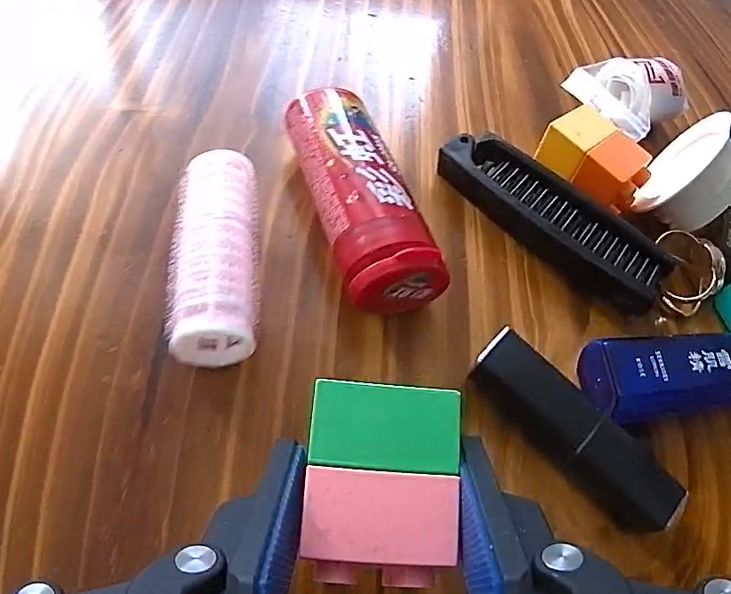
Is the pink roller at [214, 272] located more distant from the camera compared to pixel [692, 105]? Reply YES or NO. NO
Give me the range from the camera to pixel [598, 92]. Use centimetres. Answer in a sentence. The estimated depth of pixel [598, 92] from the camera is 25 centimetres.
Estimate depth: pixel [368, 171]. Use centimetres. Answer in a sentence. Measured from the camera, pixel [368, 171] is 18 centimetres away.
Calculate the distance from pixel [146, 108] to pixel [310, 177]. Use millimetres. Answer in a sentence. In the real scene, pixel [146, 108] and pixel [310, 177] are separated by 103 millimetres, point to point.
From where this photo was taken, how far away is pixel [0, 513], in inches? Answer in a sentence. Pixel [0, 513] sits 5 inches from the camera.
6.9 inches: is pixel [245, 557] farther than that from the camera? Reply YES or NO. NO
